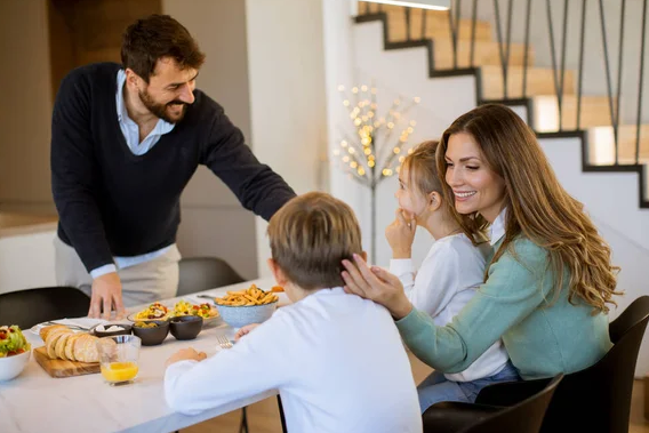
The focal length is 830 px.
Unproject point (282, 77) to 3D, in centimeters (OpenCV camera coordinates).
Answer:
(-27, -90, 539)

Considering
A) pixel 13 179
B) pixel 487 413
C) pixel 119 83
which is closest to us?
pixel 487 413

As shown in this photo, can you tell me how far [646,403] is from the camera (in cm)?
375

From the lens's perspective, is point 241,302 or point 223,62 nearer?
point 241,302

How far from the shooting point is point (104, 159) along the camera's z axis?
2864 mm

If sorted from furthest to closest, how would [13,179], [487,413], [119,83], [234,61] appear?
[13,179], [234,61], [119,83], [487,413]

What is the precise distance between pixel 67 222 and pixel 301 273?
1354 mm

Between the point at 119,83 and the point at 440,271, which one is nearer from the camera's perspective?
the point at 440,271

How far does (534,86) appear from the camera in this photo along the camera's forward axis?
205 inches

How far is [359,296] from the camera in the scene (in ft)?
5.41

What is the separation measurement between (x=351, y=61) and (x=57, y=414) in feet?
13.1

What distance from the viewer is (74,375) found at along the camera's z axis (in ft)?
6.20

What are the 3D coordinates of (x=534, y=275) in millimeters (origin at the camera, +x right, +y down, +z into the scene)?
(479, 136, 1903)

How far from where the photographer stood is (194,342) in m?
2.18

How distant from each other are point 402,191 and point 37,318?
4.23 feet

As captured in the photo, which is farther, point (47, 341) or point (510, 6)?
point (510, 6)

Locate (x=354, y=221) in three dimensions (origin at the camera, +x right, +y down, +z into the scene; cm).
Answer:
(6, 1, 164)

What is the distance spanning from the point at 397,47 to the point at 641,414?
2.52 meters

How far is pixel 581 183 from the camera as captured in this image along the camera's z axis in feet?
14.4

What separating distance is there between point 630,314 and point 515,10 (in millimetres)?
4105

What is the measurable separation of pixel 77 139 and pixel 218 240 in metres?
2.75

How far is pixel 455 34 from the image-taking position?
482 centimetres

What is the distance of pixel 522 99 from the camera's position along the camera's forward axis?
14.9 feet
